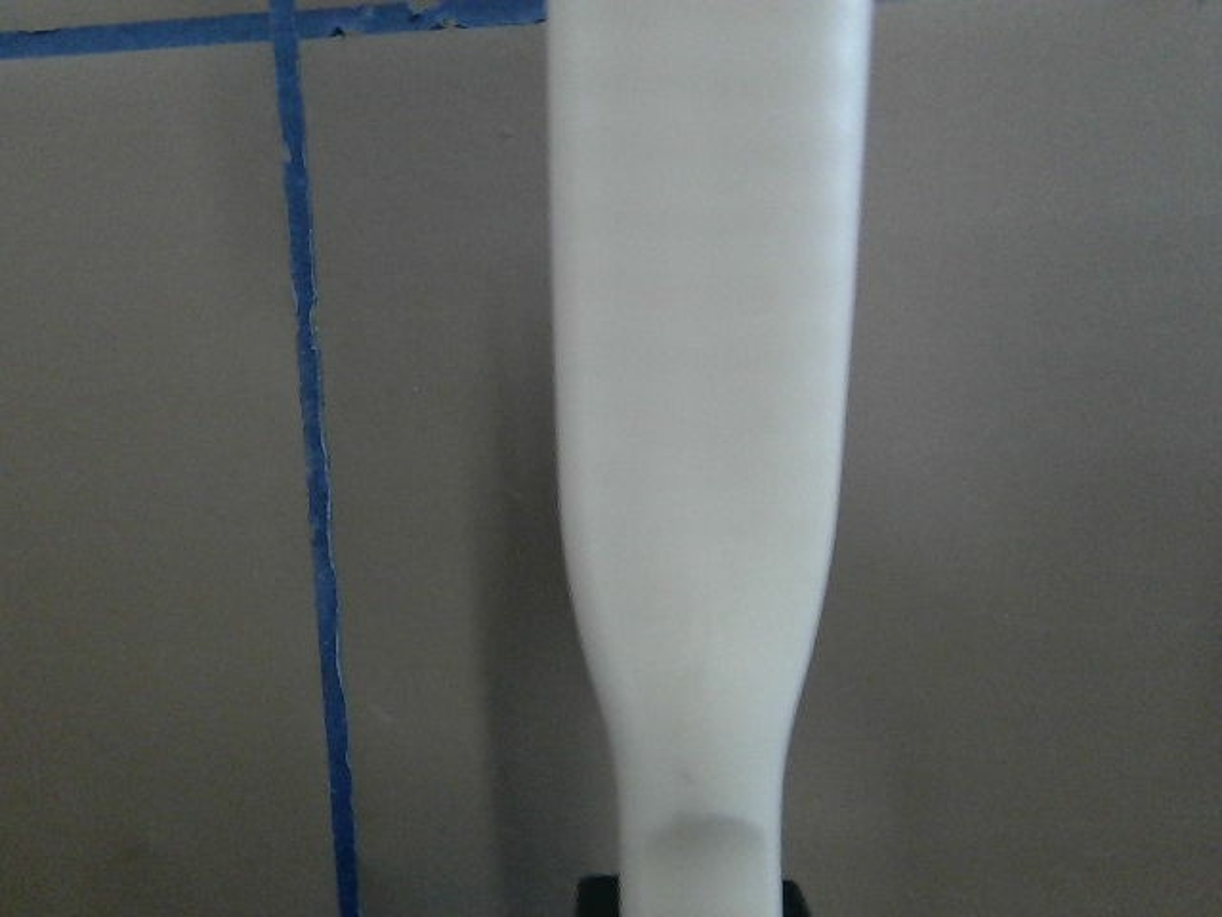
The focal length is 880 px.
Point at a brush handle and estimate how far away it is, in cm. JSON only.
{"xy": [711, 115], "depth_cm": 11.3}
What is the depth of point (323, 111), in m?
0.33
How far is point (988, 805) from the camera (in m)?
0.35
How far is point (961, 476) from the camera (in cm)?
32.6
